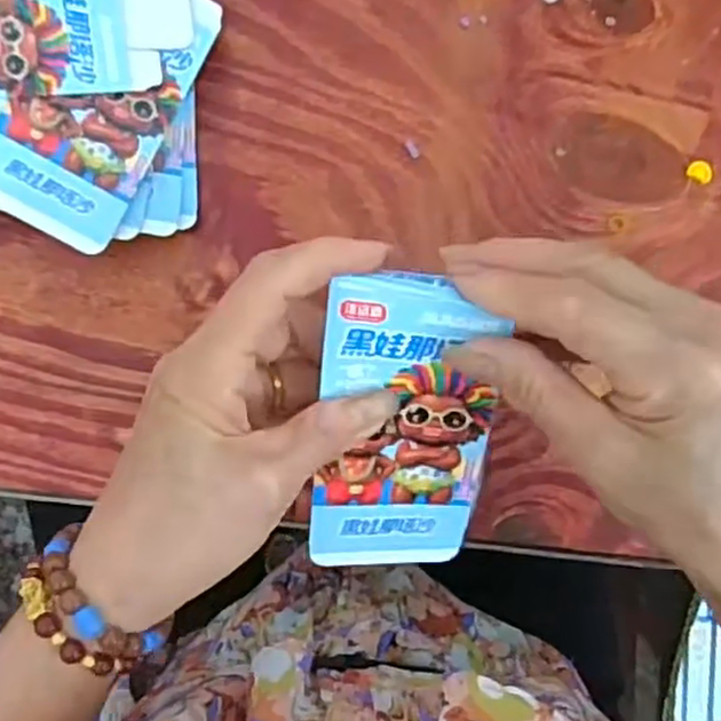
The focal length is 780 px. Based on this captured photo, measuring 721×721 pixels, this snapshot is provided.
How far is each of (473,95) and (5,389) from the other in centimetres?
27.7

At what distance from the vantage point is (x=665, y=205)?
1.394ft

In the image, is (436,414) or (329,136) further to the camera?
(329,136)

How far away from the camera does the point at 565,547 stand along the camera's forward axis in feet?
1.355

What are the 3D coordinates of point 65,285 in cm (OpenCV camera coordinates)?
(-14.6, -3.4, 39.6)

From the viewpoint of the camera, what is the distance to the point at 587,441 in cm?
25.8

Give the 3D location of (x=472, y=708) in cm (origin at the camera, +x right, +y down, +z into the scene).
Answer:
(4.1, 12.8, 27.1)

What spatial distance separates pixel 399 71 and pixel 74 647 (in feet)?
1.018

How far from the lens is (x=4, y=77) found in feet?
1.187

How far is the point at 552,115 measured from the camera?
0.422 metres

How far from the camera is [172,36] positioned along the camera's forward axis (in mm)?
382

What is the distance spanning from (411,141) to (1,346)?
22.9cm

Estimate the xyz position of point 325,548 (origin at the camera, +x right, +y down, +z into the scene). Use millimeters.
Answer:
(-14, 79, 313)

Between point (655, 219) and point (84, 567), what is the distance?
330 mm

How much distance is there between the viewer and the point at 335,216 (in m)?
0.408

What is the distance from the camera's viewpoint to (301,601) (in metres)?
0.427

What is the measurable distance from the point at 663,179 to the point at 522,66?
3.70 inches

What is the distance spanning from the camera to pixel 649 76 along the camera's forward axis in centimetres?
43.0

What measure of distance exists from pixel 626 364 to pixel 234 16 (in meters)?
0.278
